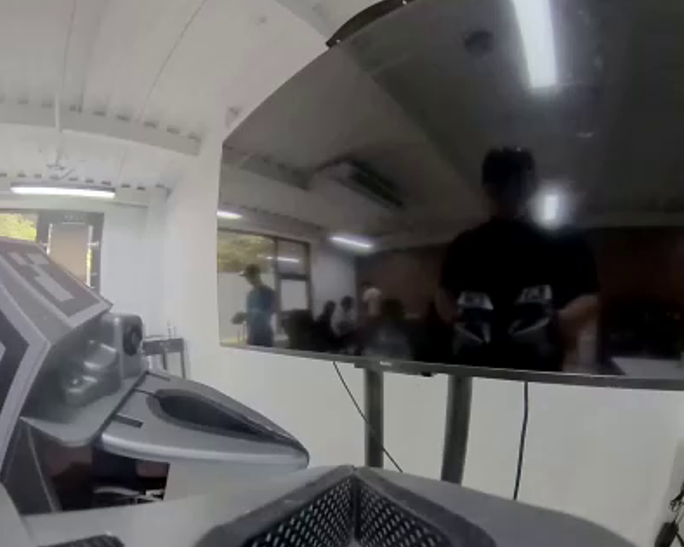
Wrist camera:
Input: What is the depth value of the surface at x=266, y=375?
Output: The z-distance from the camera to the surface at x=266, y=375 is 56.9 inches.
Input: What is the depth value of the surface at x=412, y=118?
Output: The z-distance from the camera to the surface at x=412, y=118 is 16.0 inches.
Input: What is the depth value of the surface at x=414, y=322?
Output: The z-distance from the camera to the surface at x=414, y=322 is 14.5 inches.
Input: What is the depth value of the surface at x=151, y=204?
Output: The z-distance from the camera to the surface at x=151, y=204 is 129.6 inches.
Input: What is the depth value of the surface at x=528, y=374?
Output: The z-distance from the camera to the surface at x=528, y=374 is 10.1 inches.
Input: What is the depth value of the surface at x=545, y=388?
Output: The z-distance from the camera to the surface at x=545, y=388 is 23.6 inches.
